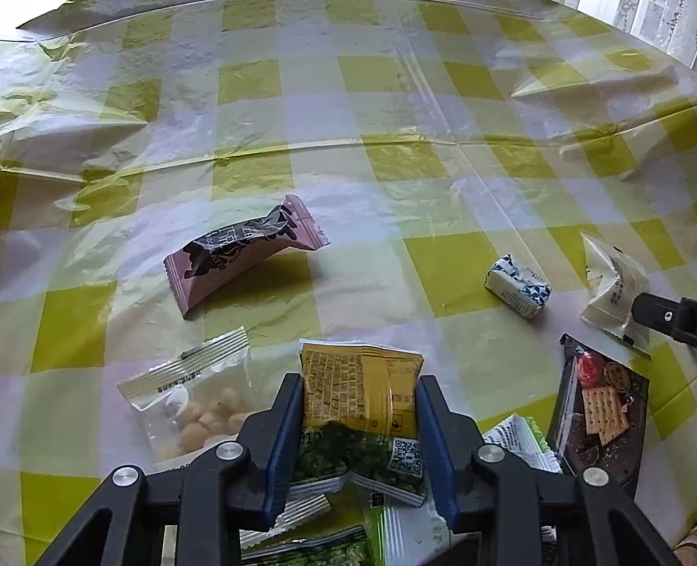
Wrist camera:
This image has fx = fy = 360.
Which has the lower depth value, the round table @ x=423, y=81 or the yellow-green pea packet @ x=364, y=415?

Between the round table @ x=423, y=81 and the yellow-green pea packet @ x=364, y=415, the lens is nearest to the yellow-green pea packet.

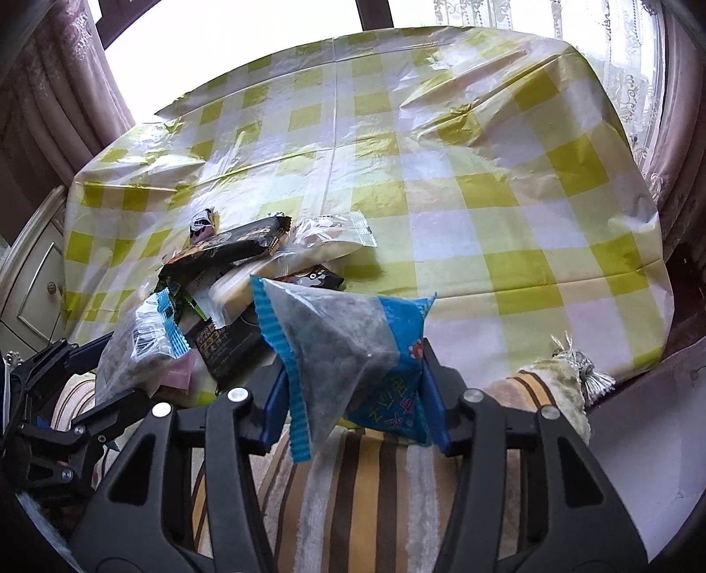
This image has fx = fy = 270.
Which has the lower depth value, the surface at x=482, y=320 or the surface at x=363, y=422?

Between the surface at x=482, y=320 and the surface at x=363, y=422, the lens is nearest to the surface at x=363, y=422.

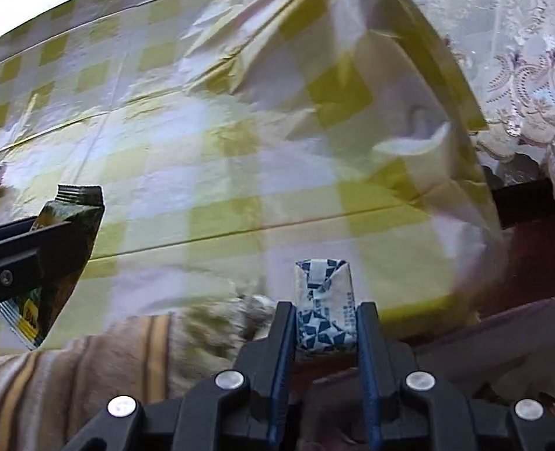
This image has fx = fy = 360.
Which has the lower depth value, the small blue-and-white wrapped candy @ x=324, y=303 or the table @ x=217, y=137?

Between the small blue-and-white wrapped candy @ x=324, y=303 and the table @ x=217, y=137, the lens is nearest to the small blue-and-white wrapped candy.

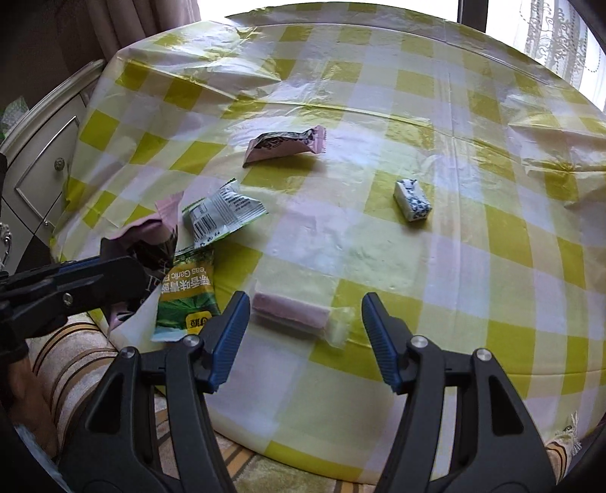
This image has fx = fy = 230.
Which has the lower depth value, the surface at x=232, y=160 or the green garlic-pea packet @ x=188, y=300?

Between the surface at x=232, y=160 and the green garlic-pea packet @ x=188, y=300, the lens is nearest to the green garlic-pea packet @ x=188, y=300.

